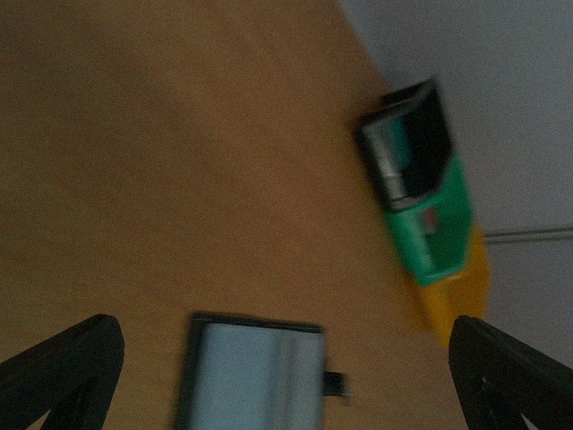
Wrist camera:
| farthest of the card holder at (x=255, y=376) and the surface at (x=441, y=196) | the surface at (x=441, y=196) |
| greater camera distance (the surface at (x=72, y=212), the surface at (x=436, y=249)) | the surface at (x=436, y=249) |
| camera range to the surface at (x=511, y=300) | 78.4 centimeters |
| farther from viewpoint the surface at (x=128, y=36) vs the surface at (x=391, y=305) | the surface at (x=391, y=305) |
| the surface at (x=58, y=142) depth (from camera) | 18.4 centimeters |
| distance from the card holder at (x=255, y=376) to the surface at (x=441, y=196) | 32.5 centimeters |
